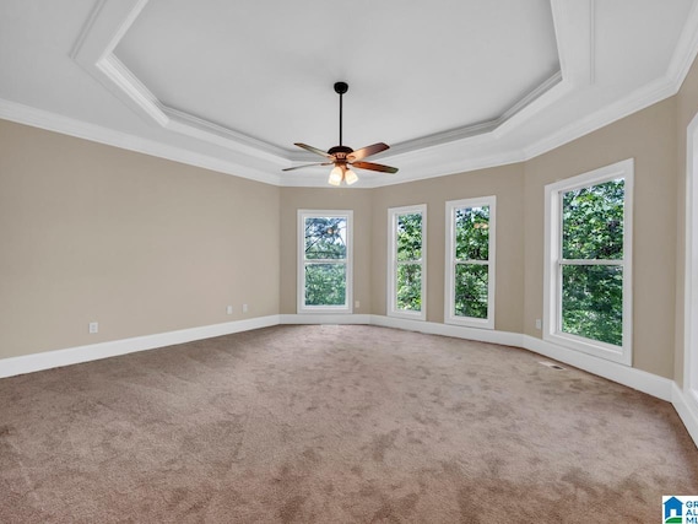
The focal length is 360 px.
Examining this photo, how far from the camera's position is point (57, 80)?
3.02m

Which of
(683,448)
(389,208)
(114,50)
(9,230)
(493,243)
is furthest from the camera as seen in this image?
(389,208)

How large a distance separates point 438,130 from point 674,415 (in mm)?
3617

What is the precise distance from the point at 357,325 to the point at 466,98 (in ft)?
12.4

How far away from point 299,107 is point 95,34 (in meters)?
1.86

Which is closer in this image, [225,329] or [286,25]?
[286,25]

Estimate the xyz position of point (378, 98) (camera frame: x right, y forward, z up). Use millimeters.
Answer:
(300, 3690, 1660)

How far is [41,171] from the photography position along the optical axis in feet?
11.9

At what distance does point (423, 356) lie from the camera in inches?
169

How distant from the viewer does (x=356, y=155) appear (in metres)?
3.49

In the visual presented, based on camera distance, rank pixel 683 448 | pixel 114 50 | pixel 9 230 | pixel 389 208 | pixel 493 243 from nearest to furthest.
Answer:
1. pixel 683 448
2. pixel 114 50
3. pixel 9 230
4. pixel 493 243
5. pixel 389 208

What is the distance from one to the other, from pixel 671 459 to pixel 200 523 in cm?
263

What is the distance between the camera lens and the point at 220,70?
3139mm

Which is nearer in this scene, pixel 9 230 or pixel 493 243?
pixel 9 230

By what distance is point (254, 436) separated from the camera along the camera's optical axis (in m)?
2.37

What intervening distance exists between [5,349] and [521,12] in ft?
16.9

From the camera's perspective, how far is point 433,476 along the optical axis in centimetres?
197

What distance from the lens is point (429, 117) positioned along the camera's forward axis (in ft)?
13.7

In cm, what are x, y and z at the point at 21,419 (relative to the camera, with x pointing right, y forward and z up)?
(-232, 254, -111)

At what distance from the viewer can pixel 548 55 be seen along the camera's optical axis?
2942 mm

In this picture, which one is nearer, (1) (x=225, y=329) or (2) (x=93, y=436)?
(2) (x=93, y=436)

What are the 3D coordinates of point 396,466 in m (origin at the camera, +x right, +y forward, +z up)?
(0.27, 2.05, -1.15)

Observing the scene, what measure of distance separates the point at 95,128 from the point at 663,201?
5.60 meters
